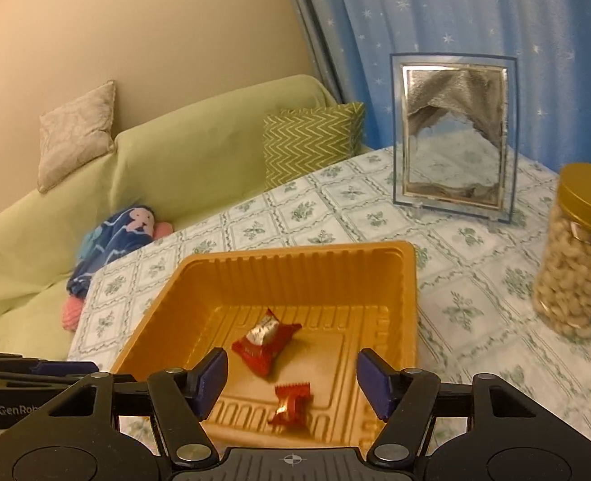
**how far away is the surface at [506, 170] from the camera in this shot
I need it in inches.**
14.2

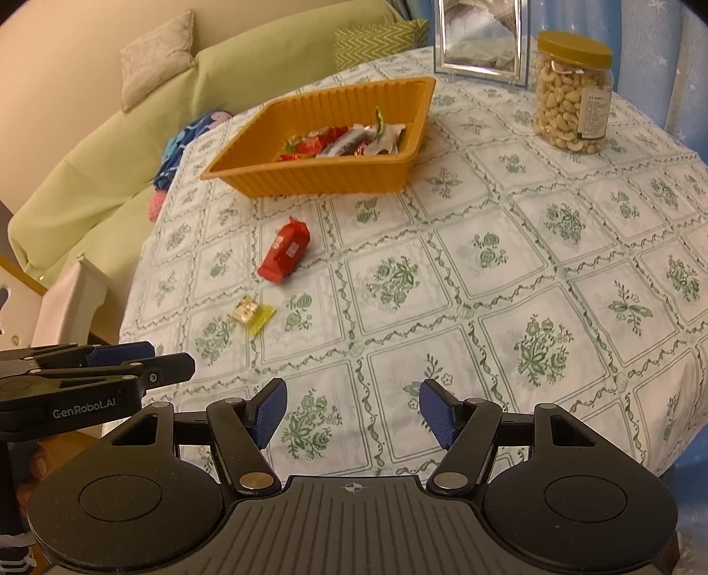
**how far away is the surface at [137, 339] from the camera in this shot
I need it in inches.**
13.1

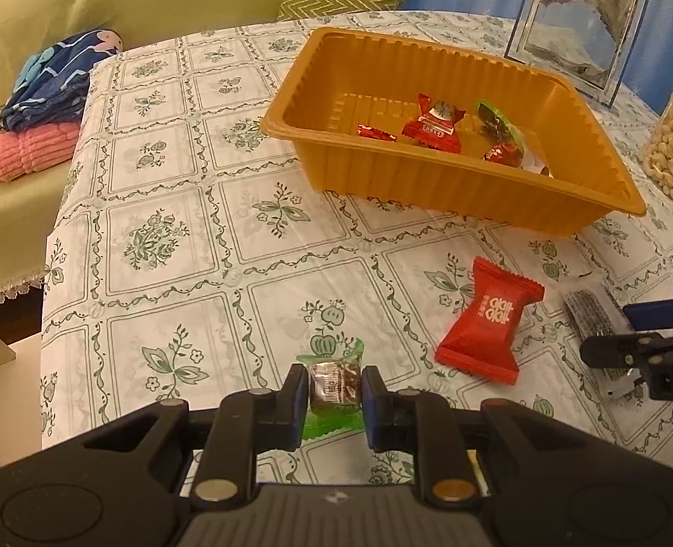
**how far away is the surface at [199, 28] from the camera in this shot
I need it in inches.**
42.8

